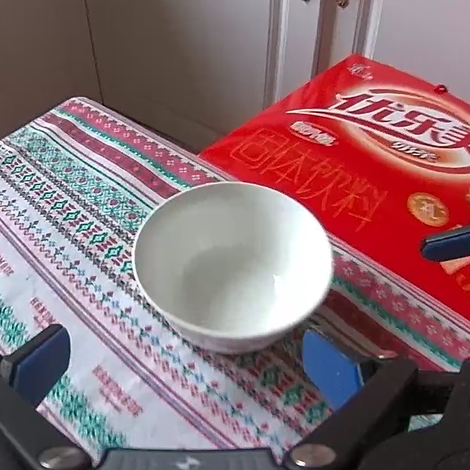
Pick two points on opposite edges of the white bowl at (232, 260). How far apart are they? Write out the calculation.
Real size ≈ 10.6 cm
Edge pixels: (162, 313), (305, 208)
Size in pixels = √((305 − 162)² + (313 − 208)²) = 177 px
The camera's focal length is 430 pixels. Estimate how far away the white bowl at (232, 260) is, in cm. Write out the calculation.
Depth = focal length × real size ÷ size in pixels = 430 × 10.6 ÷ 177 = 25.8 cm
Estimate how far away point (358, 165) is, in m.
0.37
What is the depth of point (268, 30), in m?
0.70
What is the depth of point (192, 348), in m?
0.25
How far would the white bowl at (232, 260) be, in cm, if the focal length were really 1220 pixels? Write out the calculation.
Depth = focal length × real size ÷ size in pixels = 1220 × 10.6 ÷ 177 = 73.1 cm
